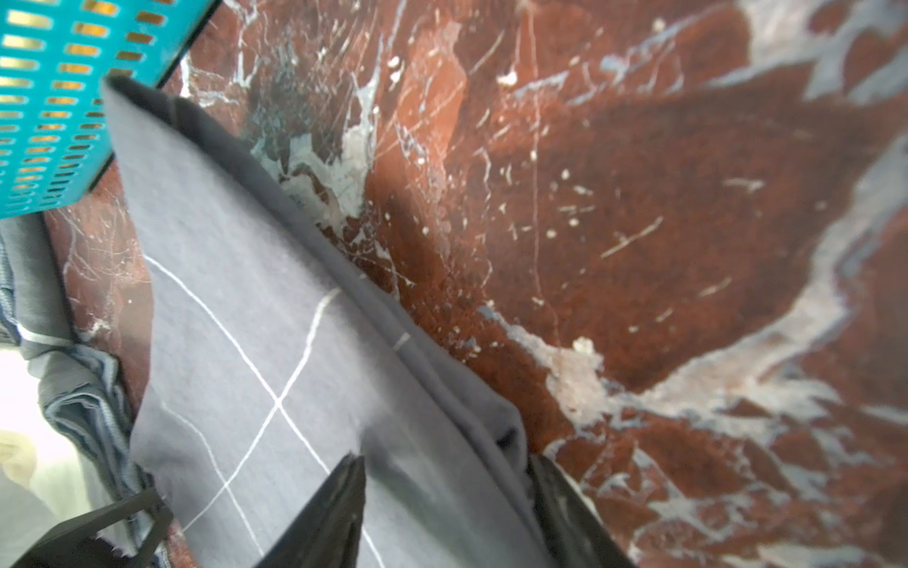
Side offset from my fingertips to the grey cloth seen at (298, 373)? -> Roughly 5.3 cm left.
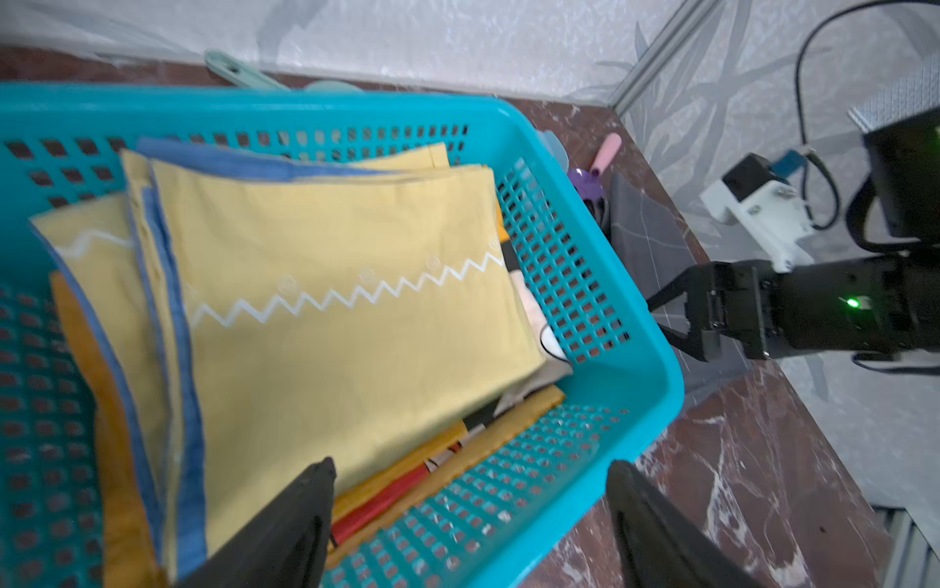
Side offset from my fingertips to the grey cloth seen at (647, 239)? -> Roughly 24.2 cm right.
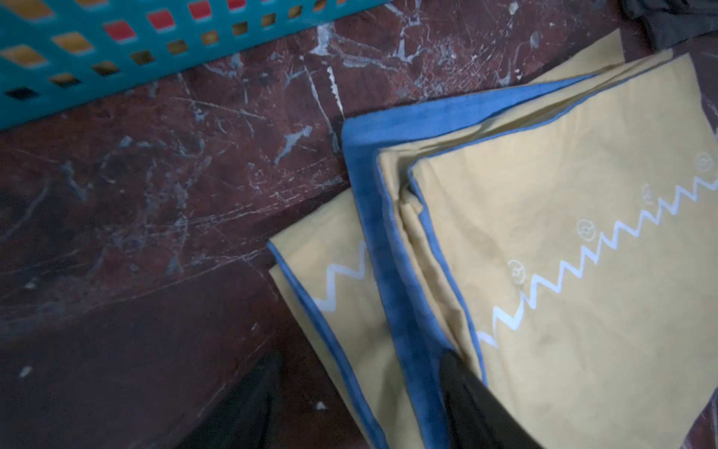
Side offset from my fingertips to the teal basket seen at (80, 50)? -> Roughly 7.4 cm left.
